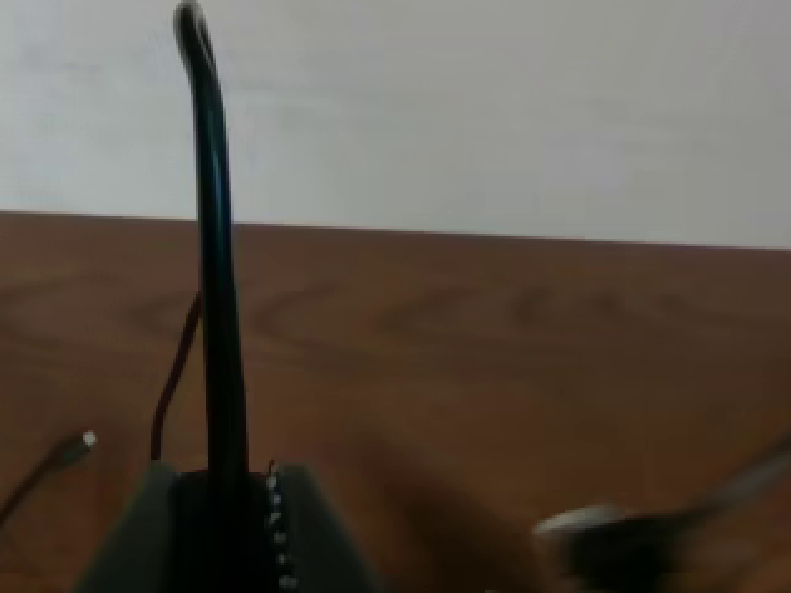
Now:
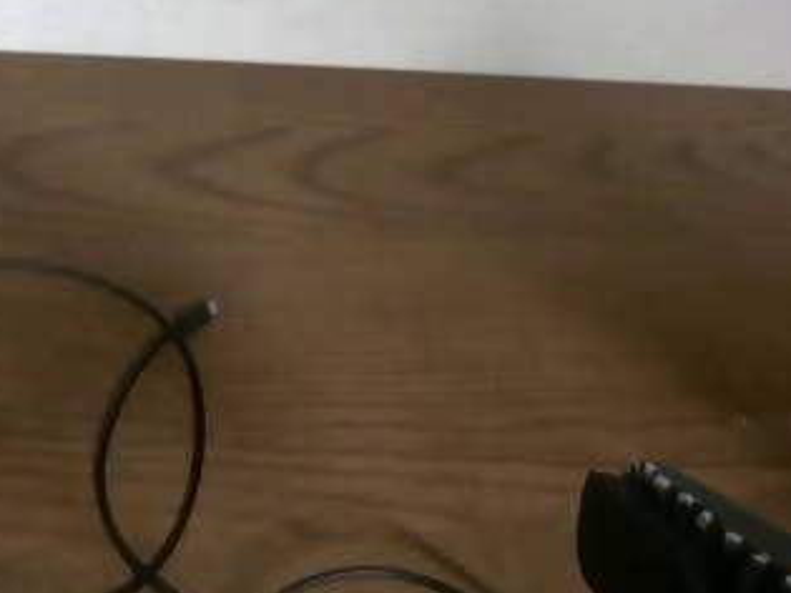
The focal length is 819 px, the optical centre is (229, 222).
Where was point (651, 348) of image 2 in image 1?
[583, 484]
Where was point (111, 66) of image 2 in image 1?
[89, 225]
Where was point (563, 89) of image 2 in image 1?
[497, 246]
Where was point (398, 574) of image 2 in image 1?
out of view
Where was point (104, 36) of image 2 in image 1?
[83, 198]
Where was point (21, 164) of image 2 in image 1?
[5, 314]
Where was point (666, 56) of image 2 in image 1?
[586, 217]
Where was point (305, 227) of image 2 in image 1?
[263, 372]
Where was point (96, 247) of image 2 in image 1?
[72, 390]
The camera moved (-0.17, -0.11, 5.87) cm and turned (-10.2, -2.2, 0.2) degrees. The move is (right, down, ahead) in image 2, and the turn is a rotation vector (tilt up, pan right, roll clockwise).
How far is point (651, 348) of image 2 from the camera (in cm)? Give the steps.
In image 1: (583, 484)
Lens distortion: small
With the camera's turn undone = (583, 484) rotated by (10.2, 2.2, -0.2) degrees = (607, 332)
Parallax in x = 607 - 651 = -44 px
Pixels from centre = 607 - 229 = 378 px
Depth = (focal length * move right - pixels from centre * move ahead) / parallax = (819 * (-0.17) - 378 * 5.87) / (-44) = (-139.23 - 2218.86) / (-44) = -2358.09 / (-44) = 53.6 cm
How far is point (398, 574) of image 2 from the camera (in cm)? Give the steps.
In image 1: out of view, so can't triangulate
Estimated depth: about 41.9 cm
